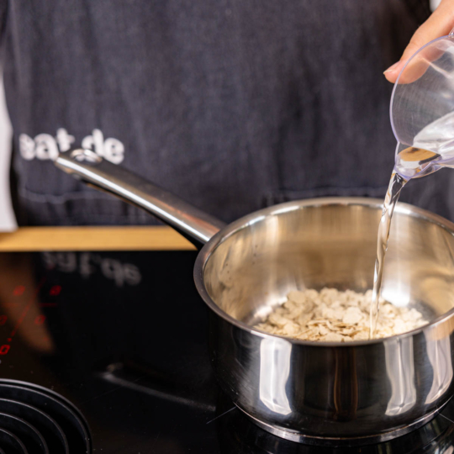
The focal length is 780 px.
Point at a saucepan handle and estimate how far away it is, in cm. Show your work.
Location: (140, 194)
Edge pixels: (61, 154), (216, 233)
Apparent size = √((216 − 61)² + (233 − 154)²) = 174 px
Actual size ≈ 10.9 cm
Distance from the camera = focal length × actual size ÷ apparent size = 780 × 10.9 ÷ 174 = 48.9 cm
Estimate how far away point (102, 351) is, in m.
0.47
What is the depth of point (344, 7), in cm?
59.6
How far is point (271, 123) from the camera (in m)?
0.63
